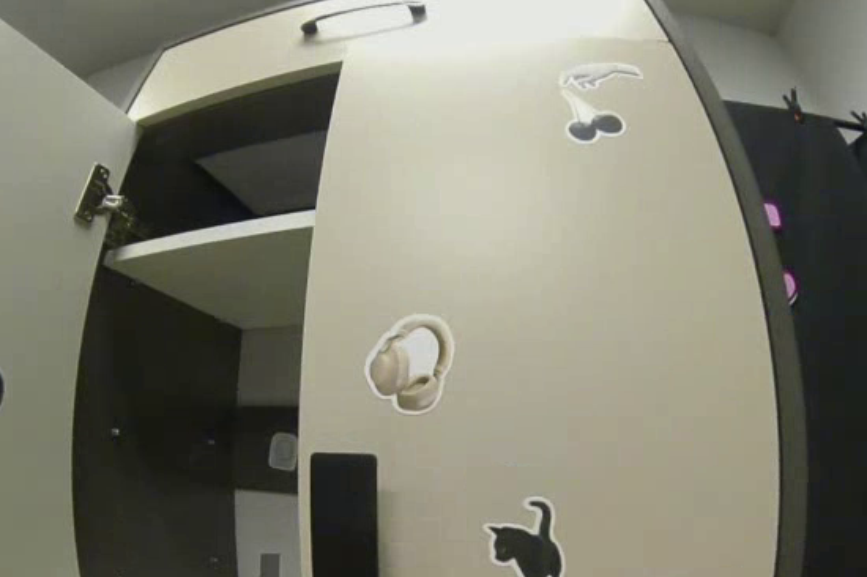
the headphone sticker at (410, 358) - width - 41 millimeters.
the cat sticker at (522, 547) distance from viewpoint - 223 millimeters.
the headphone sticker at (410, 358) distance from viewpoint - 253 millimeters.
